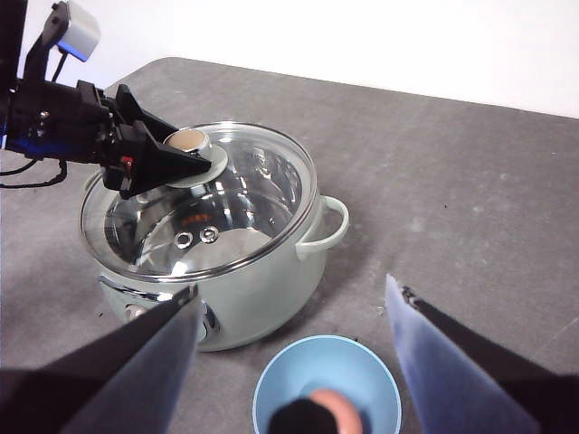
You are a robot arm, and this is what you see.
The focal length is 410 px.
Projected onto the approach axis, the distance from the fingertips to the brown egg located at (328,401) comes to 0.153 m.
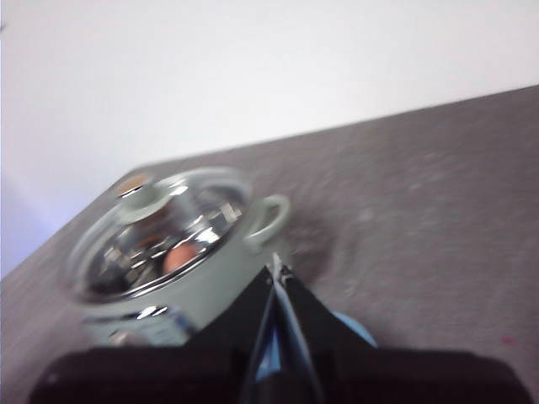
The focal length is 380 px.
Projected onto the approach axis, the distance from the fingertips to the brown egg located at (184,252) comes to 0.296 m.
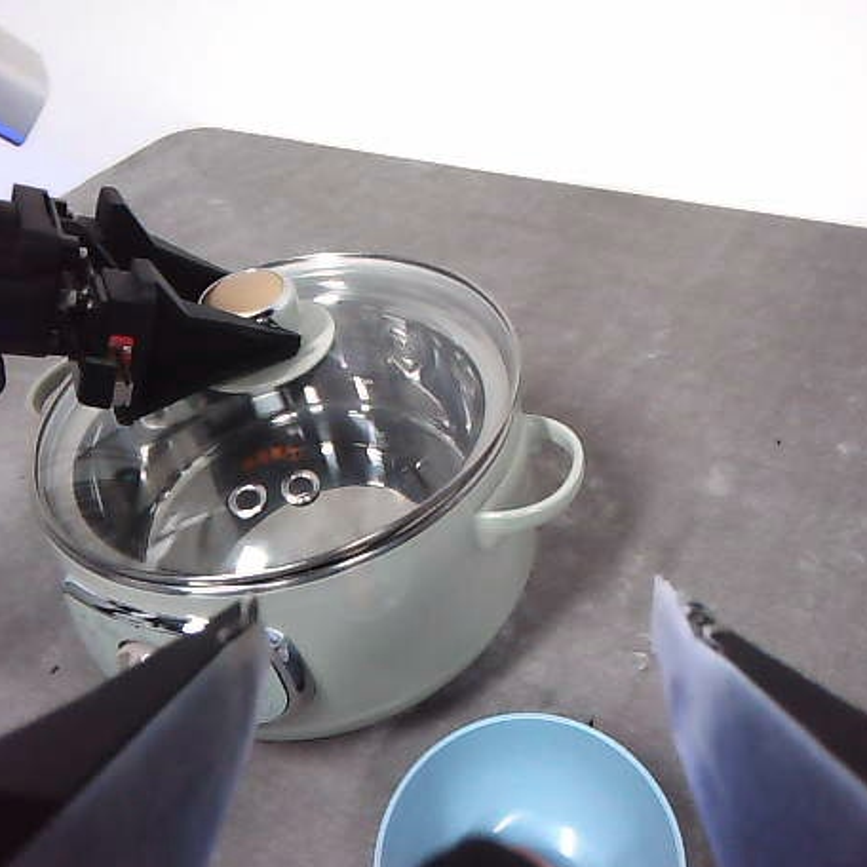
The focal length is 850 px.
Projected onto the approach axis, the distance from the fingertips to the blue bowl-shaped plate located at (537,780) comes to 0.188 m.
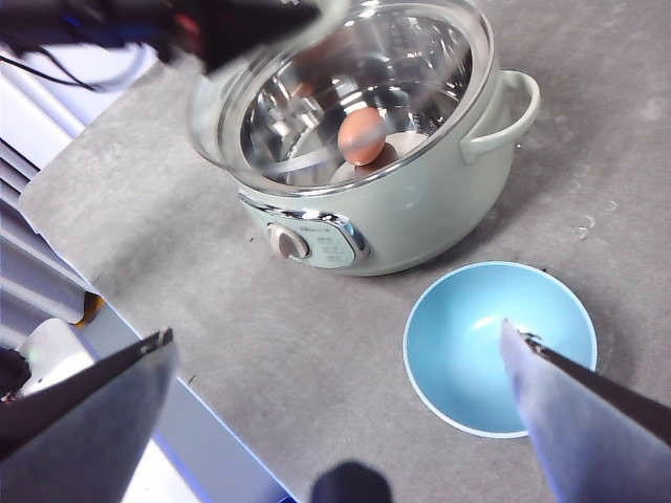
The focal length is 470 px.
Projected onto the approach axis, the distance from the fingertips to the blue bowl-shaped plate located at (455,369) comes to 0.180 m.
